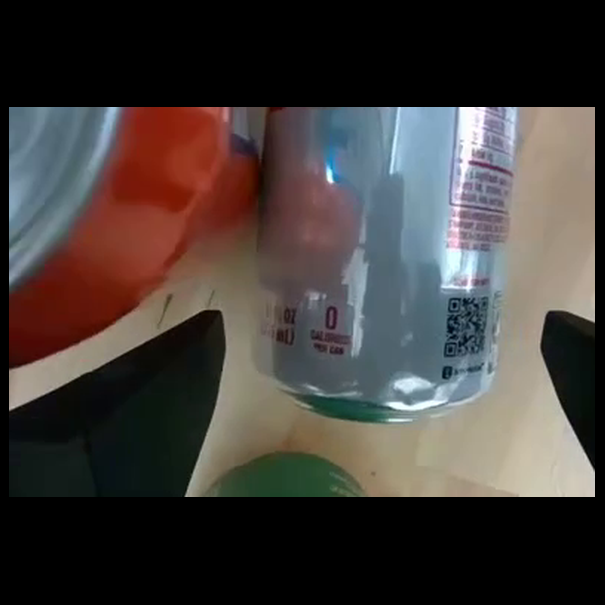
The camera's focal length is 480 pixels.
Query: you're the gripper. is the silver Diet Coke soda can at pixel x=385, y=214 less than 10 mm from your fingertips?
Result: Nope.
